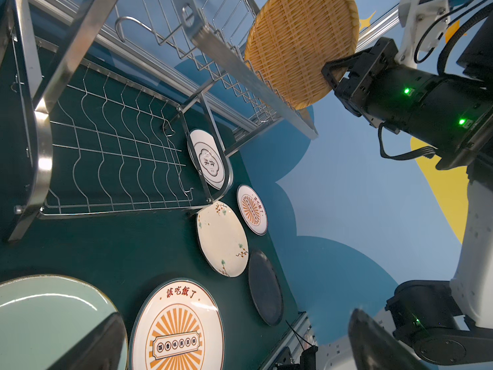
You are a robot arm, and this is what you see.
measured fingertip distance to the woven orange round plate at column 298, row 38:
0.37m
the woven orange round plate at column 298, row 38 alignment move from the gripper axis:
0.09m right / 0.12m up
